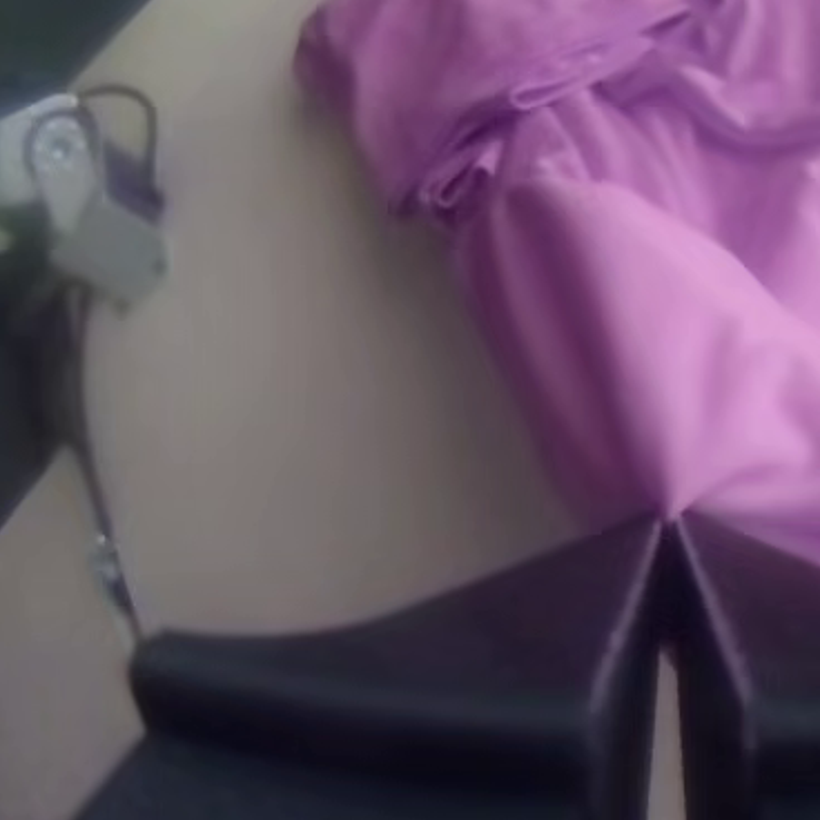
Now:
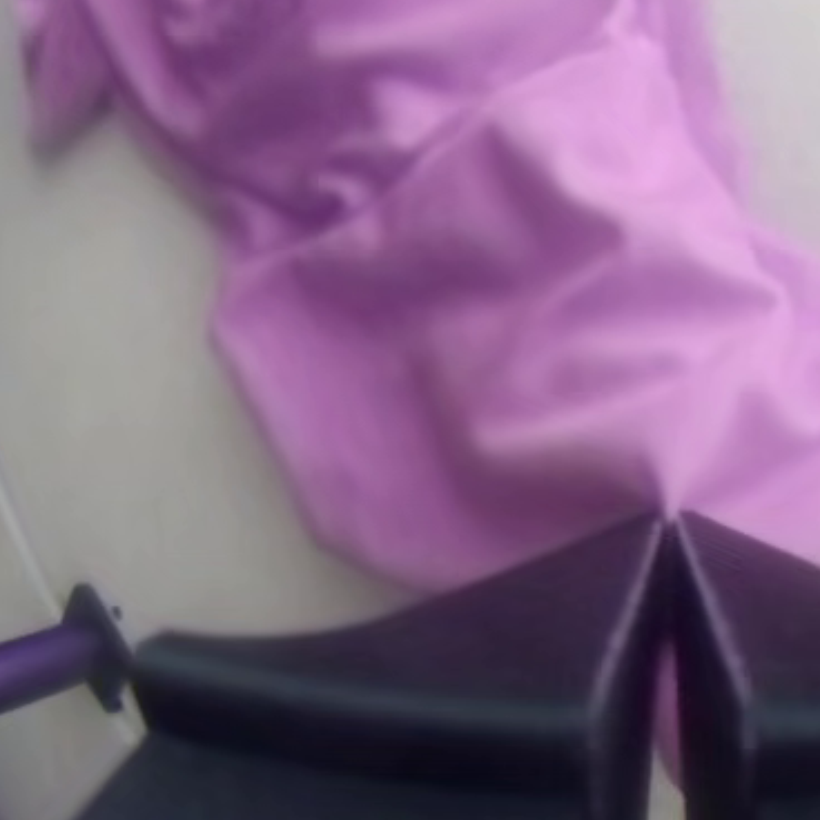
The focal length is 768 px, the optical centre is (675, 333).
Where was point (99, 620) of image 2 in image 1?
hidden
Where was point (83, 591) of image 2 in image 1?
hidden
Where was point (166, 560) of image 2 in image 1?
hidden
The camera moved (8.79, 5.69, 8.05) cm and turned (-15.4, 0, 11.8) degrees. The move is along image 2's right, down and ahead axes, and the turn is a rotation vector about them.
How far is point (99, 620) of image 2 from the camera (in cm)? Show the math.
Match in image 1: hidden, so can't triangulate
Depth ≈ 24.3 cm
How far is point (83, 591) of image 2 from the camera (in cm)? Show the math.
Match in image 1: hidden, so can't triangulate
Depth ≈ 24.6 cm
